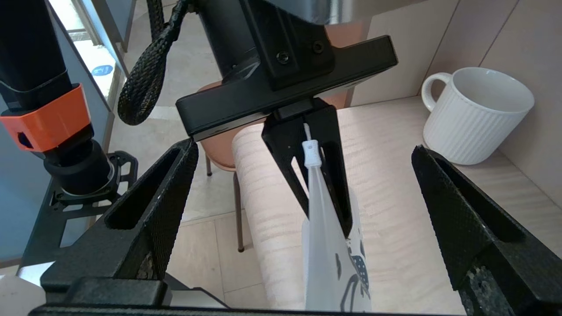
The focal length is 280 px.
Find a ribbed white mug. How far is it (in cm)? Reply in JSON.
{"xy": [474, 114], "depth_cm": 31.4}
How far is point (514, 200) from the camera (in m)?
0.335
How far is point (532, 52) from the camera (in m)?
0.328
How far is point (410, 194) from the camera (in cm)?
34.5
